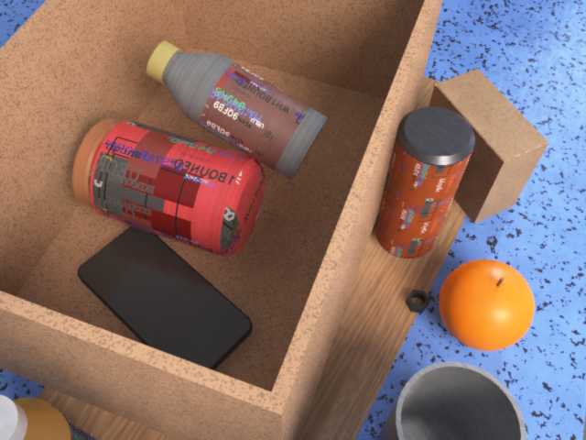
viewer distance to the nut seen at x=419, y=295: 0.477 metres.
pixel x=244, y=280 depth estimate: 0.485 metres.
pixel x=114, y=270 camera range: 0.480 metres.
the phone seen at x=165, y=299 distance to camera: 0.467 metres.
